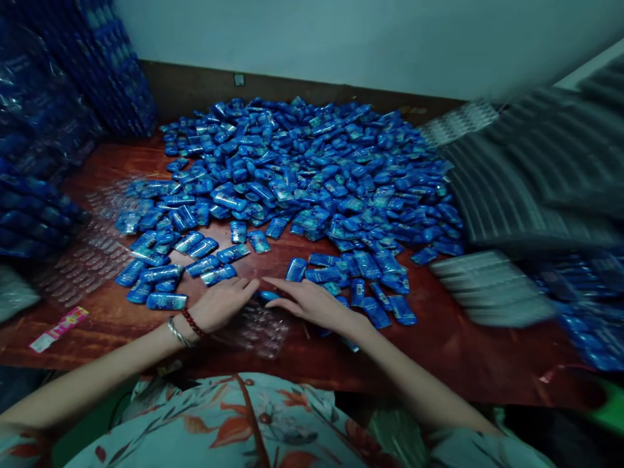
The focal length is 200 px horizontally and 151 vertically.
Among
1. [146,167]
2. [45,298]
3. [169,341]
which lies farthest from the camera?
[146,167]

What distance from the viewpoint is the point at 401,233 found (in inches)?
22.56

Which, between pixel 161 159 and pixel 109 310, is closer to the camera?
pixel 109 310

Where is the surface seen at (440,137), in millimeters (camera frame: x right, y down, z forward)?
(369, -392, 769)

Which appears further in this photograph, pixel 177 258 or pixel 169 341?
pixel 177 258

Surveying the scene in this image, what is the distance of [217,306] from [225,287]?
3.7cm

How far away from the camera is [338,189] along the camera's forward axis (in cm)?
51.6

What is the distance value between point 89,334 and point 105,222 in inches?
11.30

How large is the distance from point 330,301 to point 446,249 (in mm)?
424

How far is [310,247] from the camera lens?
50.0cm

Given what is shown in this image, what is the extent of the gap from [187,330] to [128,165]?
578 mm

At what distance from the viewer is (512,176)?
1.842 feet

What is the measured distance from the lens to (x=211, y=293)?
28.0 centimetres

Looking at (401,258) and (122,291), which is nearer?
(122,291)

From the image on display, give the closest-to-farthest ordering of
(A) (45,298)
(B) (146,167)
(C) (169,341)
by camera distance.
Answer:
(C) (169,341)
(A) (45,298)
(B) (146,167)

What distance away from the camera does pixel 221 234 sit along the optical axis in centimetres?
43.8

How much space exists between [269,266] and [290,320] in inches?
5.53

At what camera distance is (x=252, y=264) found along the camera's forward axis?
1.417ft

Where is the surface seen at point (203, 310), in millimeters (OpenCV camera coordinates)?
(-151, 144, 259)

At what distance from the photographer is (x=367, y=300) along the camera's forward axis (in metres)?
0.467

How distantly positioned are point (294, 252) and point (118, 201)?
17.14 inches

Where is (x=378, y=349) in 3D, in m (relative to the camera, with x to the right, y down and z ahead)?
(0.078, 0.194, 0.298)

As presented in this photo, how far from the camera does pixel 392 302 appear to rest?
1.579 ft
